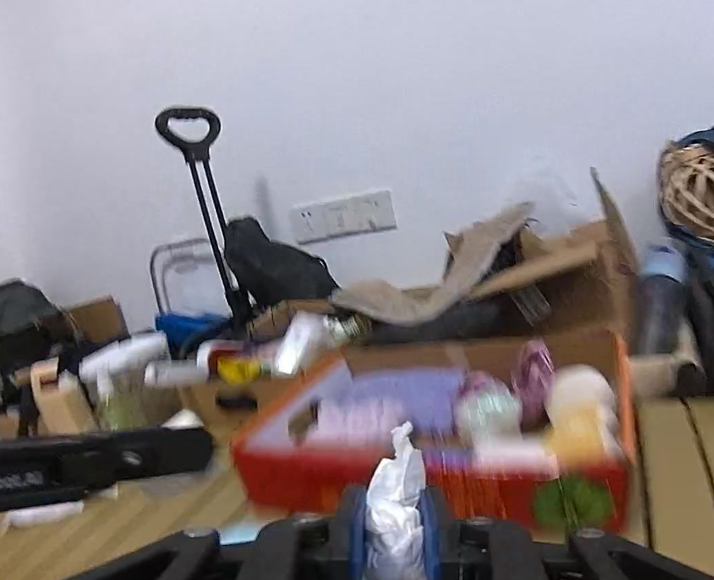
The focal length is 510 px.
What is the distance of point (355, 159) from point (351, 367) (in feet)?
2.171

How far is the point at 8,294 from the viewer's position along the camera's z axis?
1.486 meters

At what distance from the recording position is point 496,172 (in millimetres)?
1020

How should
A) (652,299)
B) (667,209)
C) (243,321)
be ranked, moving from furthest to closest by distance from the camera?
(243,321)
(667,209)
(652,299)

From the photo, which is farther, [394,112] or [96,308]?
[96,308]

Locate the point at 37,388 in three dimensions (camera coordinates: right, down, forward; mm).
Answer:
(-468, 121, 627)

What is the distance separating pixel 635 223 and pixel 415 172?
476mm

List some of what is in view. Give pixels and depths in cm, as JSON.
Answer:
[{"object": "crumpled white wad", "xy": [394, 516], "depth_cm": 11.7}]

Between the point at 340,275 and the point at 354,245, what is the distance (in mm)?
84

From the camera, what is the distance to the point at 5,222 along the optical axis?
1680mm

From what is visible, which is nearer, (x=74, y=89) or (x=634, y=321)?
(x=634, y=321)

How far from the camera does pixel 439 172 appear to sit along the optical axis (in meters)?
1.069

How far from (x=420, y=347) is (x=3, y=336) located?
4.742ft

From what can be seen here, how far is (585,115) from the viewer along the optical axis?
0.913m

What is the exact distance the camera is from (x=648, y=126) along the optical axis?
86.3 centimetres

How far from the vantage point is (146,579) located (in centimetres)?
7.1

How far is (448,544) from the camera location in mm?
91

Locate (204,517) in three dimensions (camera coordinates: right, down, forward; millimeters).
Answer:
(-151, 213, 441)
